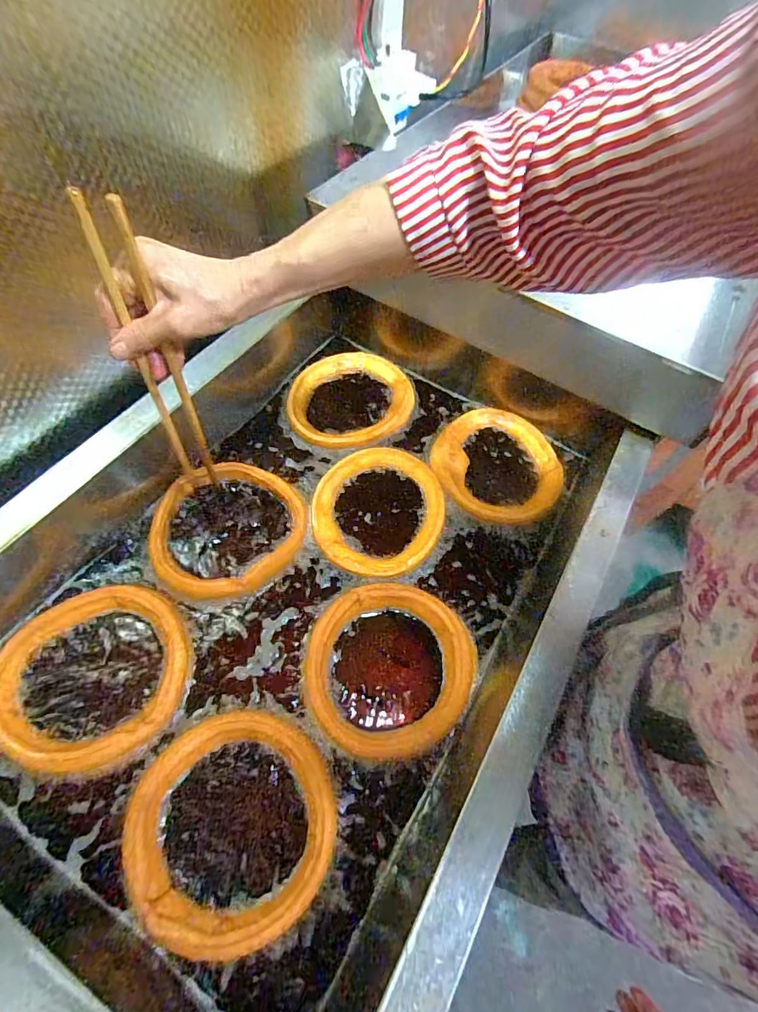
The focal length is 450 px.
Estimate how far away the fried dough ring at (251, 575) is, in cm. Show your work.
Edge pixels: (149, 532), (307, 532)
True size ≈ 20.1 cm
Apparent size = 307 - 149 = 158 px
Depth = focal length * true size / apparent size = 450 * 20.1 / 158 = 57.2 cm
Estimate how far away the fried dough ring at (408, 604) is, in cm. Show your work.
Edge pixels: (387, 582), (387, 762)
True size ≈ 20.2 cm
Apparent size = 762 - 582 = 180 px
Depth = focal length * true size / apparent size = 450 * 20.2 / 180 = 50.5 cm
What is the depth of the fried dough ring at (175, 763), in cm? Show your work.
Edge pixels: (230, 711), (228, 961)
True size ≈ 23.5 cm
Apparent size = sqrt((230 - 228)^2 + (961 - 711)^2) = 250 px
Depth = focal length * true size / apparent size = 450 * 23.5 / 250 = 42.3 cm
